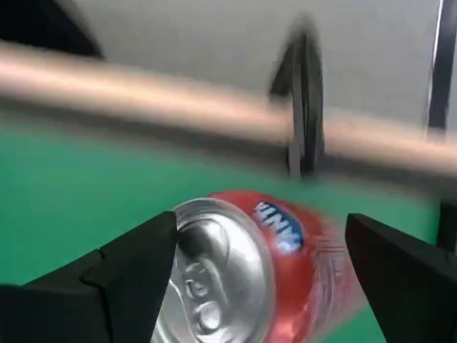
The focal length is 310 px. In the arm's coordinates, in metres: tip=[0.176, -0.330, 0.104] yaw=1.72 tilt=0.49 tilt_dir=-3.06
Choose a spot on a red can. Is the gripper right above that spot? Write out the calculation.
Red can: at (245, 272)
Spot straight below the gripper: (243, 219)
Gap right in the image ≈ -0.005 m
Gap up in the image ≈ -0.018 m
Image right, in the arm's axes = (cos(yaw), sin(yaw)) = (cos(1.72), sin(1.72)) = (-0.149, 0.989)
Image up, in the arm's axes = (-sin(yaw), cos(yaw)) = (-0.989, -0.149)
Move = gap right × image right + gap up × image up = -0.005 × (-0.149, 0.989) + (-0.018) × (-0.989, -0.149) = (0.019, -0.002) m
Goal = tip + move = (0.176, -0.330) + (0.019, -0.002) = (0.195, -0.332) m
Length of the move = √(0.019² + (-0.002)²) = 0.019 m
Lined up (within 0.02 m)? 0.019 < 0.02, so yes
